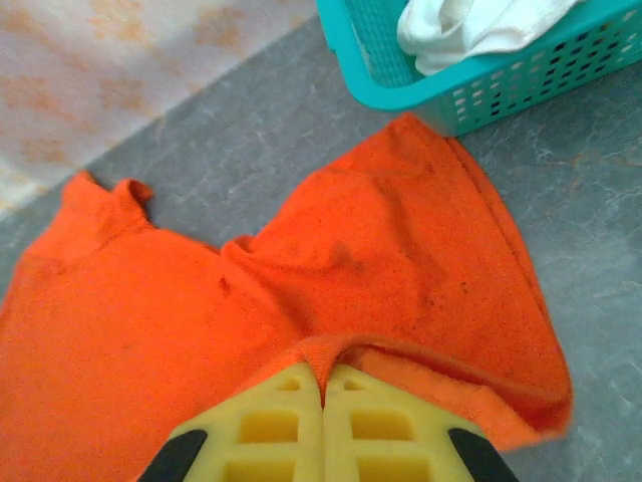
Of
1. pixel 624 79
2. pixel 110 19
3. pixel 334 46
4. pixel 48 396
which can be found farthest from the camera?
pixel 48 396

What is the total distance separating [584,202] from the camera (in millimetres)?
243

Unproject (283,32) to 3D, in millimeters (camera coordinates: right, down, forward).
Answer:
(-44, -217, 413)

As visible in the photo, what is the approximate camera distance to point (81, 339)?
0.41 metres

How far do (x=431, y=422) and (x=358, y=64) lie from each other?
199 millimetres

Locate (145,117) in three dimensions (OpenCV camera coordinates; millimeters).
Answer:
(-218, -146, 475)

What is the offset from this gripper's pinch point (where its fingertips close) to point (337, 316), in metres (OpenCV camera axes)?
(0.008, 0.021, 0.187)

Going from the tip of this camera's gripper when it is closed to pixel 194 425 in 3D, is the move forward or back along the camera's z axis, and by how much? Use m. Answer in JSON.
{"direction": "back", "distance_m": 0.028}

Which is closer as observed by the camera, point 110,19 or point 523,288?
point 523,288

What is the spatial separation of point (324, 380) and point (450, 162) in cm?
23.7

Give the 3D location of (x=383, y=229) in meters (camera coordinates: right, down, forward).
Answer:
(0.042, -0.006, 0.282)

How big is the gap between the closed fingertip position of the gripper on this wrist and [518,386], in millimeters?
160

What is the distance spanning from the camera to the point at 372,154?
0.31 metres

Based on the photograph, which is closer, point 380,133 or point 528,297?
point 528,297

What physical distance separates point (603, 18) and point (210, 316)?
325 millimetres

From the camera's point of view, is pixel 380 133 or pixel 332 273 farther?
pixel 380 133

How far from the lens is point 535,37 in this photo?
15.8cm

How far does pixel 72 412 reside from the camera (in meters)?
0.39

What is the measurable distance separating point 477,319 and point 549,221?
0.08m

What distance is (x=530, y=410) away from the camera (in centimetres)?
21.1

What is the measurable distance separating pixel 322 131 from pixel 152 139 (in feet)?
0.75

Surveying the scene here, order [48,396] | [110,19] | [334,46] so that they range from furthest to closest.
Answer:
[48,396] > [110,19] > [334,46]

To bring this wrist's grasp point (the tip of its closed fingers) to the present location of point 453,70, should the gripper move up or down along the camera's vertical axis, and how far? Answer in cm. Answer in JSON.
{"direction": "up", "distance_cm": 11.6}

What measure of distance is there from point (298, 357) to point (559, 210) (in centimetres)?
22.5

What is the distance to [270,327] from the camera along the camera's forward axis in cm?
30.9

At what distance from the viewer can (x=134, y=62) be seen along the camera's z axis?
0.42 metres

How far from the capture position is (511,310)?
239 mm
